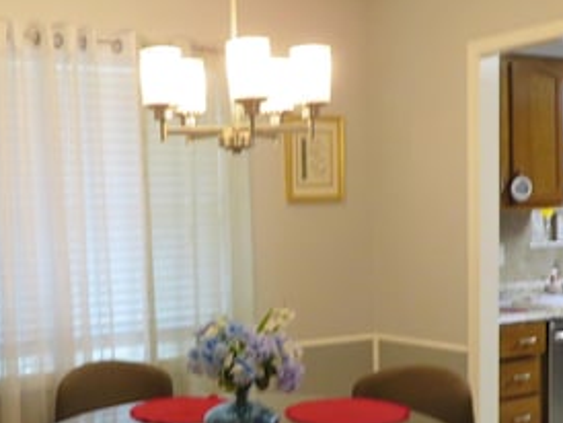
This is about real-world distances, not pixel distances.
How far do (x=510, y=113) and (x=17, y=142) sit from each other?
2323mm

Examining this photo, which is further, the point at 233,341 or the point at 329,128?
the point at 329,128

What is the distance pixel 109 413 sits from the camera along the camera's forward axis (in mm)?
2924

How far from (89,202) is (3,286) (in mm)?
470

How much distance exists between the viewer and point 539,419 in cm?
442

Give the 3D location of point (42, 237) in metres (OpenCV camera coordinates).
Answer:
(-0.91, 0.10, 3.56)

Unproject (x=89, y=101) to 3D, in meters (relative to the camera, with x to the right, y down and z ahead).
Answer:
(-0.75, -0.42, 3.68)

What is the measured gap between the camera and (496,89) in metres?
4.11

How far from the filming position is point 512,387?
432 cm

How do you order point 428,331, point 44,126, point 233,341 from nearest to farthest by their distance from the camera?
point 233,341
point 44,126
point 428,331

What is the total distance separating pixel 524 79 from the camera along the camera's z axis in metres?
4.65

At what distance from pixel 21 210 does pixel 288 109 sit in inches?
57.0

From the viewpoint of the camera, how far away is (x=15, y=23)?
3.55 meters

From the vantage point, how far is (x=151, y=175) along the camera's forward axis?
12.5ft

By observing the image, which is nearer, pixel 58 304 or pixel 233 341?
pixel 233 341

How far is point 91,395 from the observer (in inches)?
128

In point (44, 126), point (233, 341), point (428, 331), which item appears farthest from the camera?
point (428, 331)

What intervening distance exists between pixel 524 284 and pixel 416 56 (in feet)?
5.25

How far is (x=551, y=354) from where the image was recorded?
14.6ft

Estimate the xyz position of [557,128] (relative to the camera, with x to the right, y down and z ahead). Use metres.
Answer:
(1.34, -0.40, 4.80)

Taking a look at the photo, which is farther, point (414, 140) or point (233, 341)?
point (414, 140)

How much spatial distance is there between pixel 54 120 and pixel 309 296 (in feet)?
4.74

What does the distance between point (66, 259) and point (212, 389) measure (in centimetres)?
87
